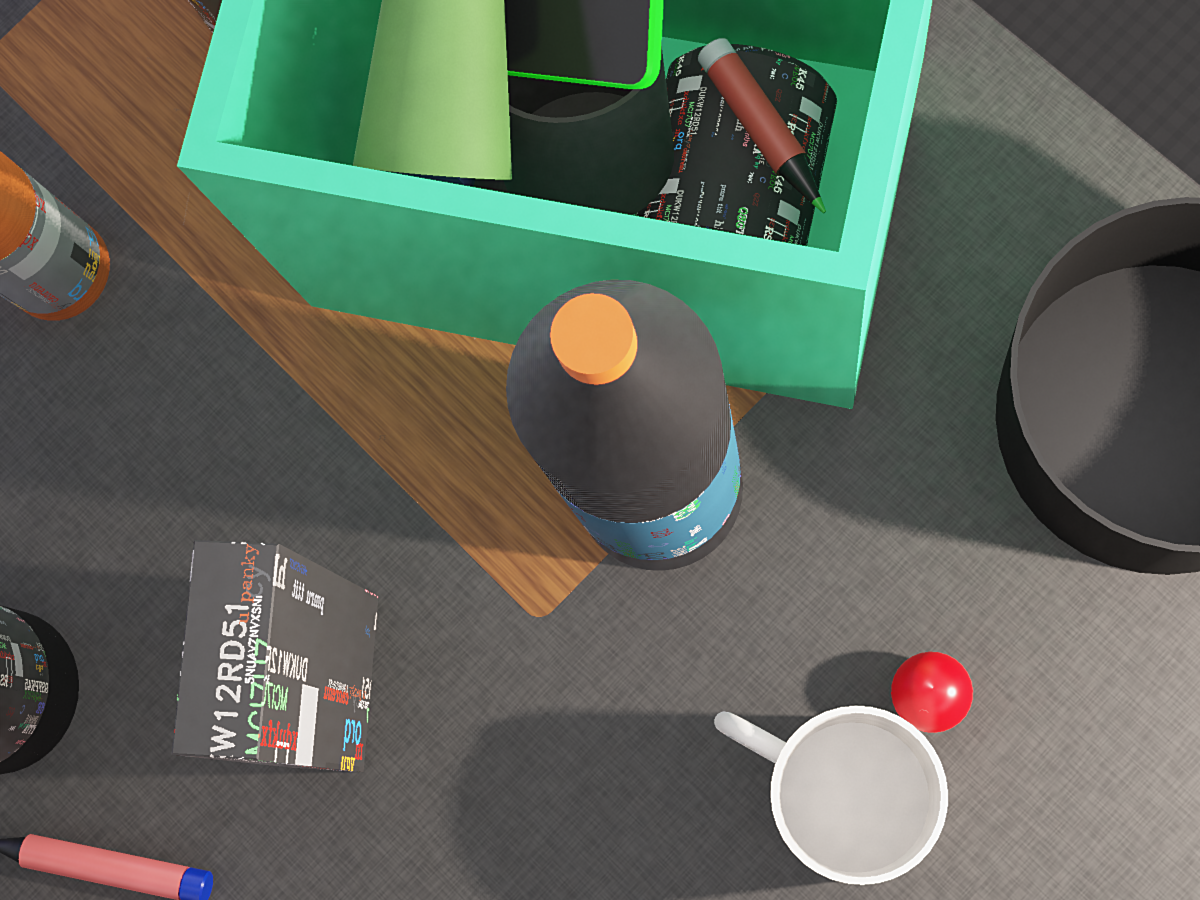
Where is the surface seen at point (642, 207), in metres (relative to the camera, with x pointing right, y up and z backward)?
(0.021, 0.119, -0.893)

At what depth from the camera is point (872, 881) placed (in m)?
0.83

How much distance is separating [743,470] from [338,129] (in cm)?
27.6

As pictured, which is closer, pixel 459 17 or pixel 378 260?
pixel 459 17

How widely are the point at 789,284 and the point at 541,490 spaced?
9.92 inches

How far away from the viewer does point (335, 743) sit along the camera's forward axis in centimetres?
89.0

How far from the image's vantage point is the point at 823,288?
29.73 inches

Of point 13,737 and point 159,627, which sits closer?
point 13,737

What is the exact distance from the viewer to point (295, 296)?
1005 millimetres

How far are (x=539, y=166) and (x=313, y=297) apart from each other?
7.22 inches

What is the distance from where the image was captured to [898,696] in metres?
0.90

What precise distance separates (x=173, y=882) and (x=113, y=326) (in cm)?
30.5

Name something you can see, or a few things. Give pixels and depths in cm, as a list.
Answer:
- marker (759,118): 88.0 cm
- box (274,660): 78.4 cm

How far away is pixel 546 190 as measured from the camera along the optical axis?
87.2 centimetres

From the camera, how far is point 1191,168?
1.93 m

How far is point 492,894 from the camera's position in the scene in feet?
3.05

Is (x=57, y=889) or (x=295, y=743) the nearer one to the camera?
(x=295, y=743)

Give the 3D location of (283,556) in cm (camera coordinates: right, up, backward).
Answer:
(-13.7, -4.6, -79.1)
